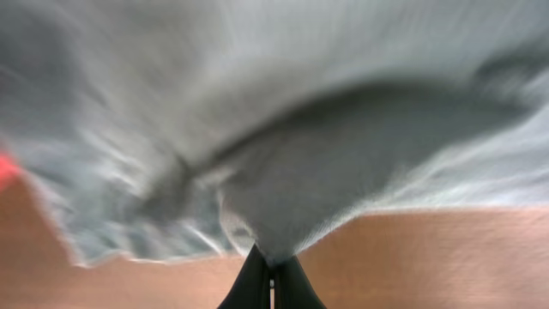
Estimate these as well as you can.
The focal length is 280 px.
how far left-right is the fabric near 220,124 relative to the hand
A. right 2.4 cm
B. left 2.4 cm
B. left 2.4 cm

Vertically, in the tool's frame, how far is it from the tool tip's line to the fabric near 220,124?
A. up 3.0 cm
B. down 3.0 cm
A. up 3.0 cm

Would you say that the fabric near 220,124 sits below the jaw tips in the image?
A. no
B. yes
A. no

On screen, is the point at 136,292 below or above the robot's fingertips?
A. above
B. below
B. below

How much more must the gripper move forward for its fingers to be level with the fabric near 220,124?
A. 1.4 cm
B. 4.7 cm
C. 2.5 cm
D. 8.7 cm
B. 4.7 cm

